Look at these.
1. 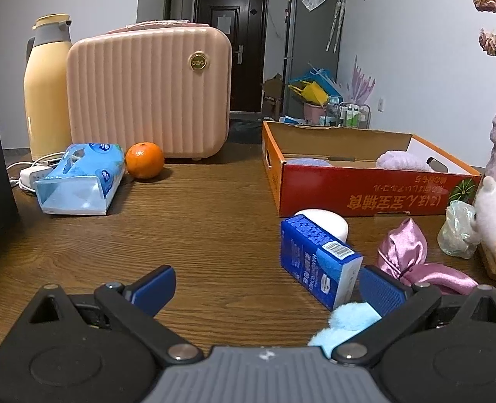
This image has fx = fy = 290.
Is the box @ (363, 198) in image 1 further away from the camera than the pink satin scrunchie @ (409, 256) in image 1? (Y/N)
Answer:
Y.
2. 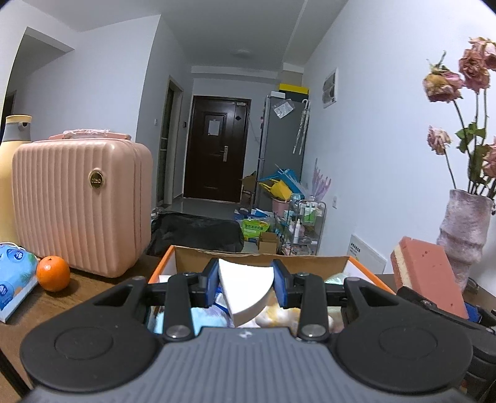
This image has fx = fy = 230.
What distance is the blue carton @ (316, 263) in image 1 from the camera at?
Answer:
21.9 centimetres.
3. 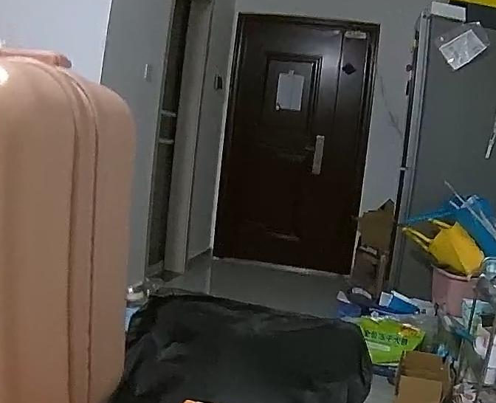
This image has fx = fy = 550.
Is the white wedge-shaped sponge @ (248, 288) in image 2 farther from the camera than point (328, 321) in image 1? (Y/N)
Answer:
N.
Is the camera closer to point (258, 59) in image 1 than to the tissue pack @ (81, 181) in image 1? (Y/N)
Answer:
N.
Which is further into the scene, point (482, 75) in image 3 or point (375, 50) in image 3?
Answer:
Point (375, 50) in image 3.
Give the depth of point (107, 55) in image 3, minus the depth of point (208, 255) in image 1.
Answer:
227.3 centimetres.
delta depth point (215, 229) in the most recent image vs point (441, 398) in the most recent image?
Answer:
304.7 centimetres.
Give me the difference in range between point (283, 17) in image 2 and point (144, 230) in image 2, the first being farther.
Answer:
163.7 centimetres.
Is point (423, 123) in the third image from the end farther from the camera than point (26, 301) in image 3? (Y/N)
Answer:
Y.
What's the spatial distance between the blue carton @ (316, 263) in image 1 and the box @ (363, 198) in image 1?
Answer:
16.5 centimetres.
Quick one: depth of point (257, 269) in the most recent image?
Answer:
457.0 centimetres.
